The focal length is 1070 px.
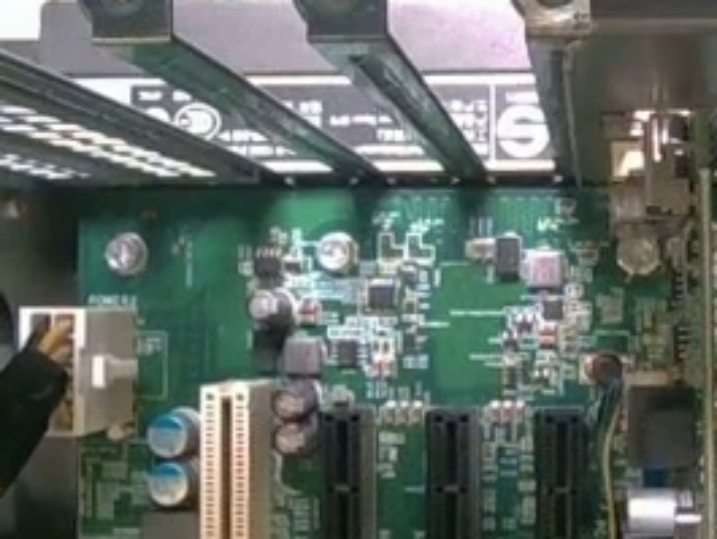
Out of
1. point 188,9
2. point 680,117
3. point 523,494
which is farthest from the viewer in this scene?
point 523,494

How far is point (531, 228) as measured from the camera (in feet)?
0.678

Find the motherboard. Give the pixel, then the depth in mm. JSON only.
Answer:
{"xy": [426, 283], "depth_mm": 210}

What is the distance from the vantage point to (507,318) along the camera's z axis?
0.207 meters

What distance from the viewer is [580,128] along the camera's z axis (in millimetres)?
144

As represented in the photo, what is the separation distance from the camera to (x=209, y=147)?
0.589 feet

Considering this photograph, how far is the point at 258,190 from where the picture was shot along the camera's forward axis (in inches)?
8.58

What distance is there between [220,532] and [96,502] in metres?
0.032

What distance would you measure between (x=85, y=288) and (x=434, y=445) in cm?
7.7

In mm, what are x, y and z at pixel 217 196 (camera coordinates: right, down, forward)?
(-27, -14, 220)

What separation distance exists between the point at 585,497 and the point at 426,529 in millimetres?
32

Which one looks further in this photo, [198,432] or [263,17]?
[198,432]

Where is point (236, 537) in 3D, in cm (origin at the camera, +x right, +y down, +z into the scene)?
(-2.2, 4.9, 20.3)

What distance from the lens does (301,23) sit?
110mm

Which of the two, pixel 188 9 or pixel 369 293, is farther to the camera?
pixel 369 293

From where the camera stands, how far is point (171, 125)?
159 millimetres

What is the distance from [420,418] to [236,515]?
39mm

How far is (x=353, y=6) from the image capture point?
102mm
